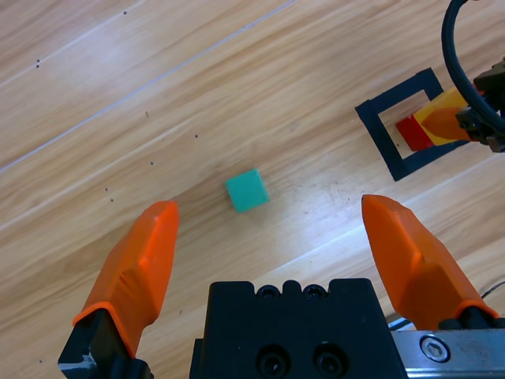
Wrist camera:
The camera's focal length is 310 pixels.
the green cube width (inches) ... 1.6
